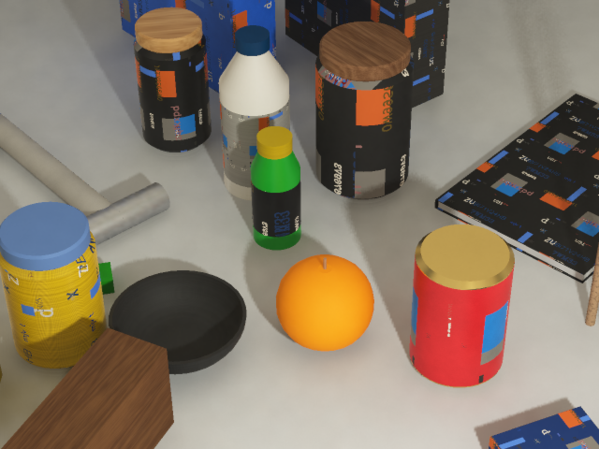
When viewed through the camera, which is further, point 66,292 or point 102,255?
point 102,255

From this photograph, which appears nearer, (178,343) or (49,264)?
(49,264)

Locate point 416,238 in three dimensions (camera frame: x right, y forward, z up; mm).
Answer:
(104, 1177, -12)

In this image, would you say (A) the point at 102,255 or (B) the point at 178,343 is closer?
(B) the point at 178,343

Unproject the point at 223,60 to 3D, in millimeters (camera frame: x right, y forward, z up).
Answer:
(-76, 1325, 163)

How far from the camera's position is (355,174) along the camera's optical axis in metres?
1.196

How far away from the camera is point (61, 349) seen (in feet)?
3.395

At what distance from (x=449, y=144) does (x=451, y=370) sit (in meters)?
0.330

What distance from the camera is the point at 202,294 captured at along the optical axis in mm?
1096

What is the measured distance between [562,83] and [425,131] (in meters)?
0.168

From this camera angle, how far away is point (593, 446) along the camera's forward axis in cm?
94.9

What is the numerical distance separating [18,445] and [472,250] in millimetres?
357

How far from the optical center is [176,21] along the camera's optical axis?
4.019 feet

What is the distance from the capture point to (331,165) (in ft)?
3.945

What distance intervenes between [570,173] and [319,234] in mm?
244

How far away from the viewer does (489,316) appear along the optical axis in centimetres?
98.7

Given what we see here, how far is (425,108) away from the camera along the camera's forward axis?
1.336 m
